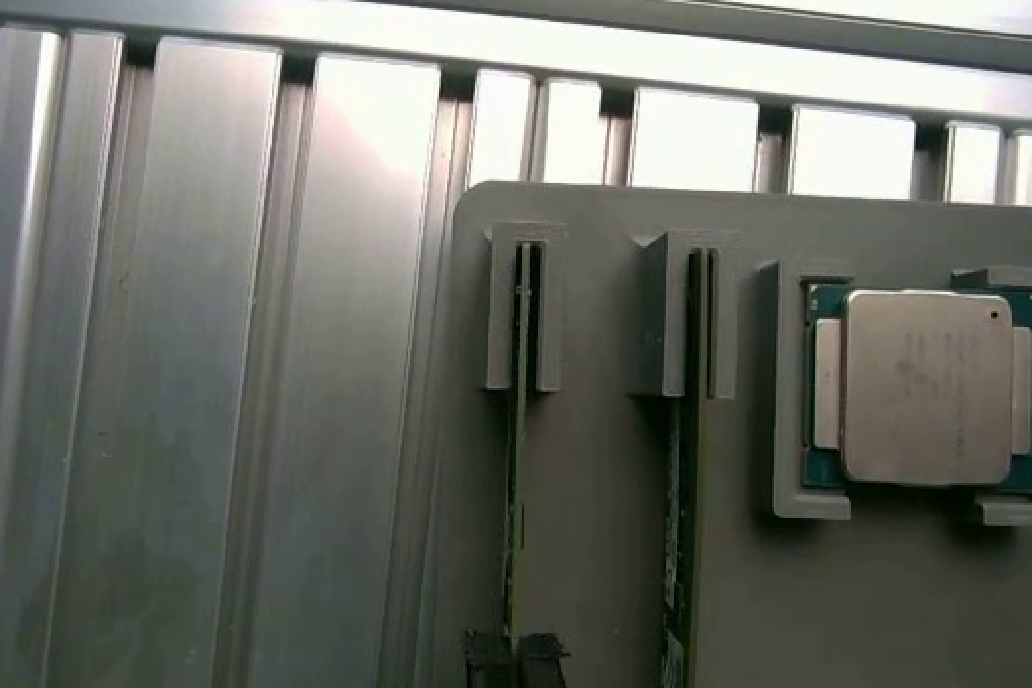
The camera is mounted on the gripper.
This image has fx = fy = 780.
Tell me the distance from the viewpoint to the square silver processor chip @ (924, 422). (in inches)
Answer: 6.6 inches
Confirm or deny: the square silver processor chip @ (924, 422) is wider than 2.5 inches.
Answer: no
